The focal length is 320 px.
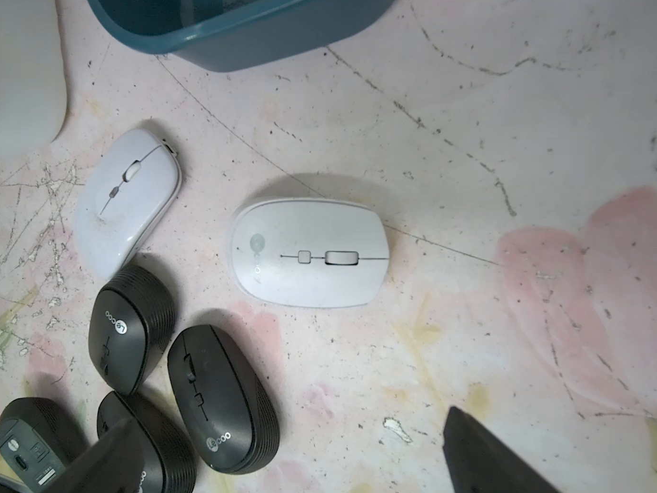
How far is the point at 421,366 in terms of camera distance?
188 mm

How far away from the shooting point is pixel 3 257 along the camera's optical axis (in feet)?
0.889

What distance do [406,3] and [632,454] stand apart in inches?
9.15

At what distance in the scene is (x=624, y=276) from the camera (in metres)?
0.163

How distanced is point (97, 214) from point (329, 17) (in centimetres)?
18.5

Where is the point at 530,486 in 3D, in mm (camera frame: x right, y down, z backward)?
(41, 46, -71)

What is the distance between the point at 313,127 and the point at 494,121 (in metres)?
0.092

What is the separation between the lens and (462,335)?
0.596 feet

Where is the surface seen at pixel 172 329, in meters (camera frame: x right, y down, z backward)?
(-0.113, 0.055, -0.217)

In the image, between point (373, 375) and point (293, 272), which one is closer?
point (293, 272)

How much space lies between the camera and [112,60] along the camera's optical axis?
0.219 metres

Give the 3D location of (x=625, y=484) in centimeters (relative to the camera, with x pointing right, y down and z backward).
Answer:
(14.1, 10.7, -17.1)

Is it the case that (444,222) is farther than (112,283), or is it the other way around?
(112,283)

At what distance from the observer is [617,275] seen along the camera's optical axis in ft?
0.537

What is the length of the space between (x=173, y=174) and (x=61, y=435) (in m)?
0.243

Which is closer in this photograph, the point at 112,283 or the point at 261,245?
the point at 261,245

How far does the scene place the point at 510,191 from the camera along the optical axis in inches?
6.69

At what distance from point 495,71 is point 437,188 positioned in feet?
0.185

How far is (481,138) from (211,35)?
0.134m

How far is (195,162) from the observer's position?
21.0 cm

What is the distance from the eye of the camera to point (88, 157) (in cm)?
23.3
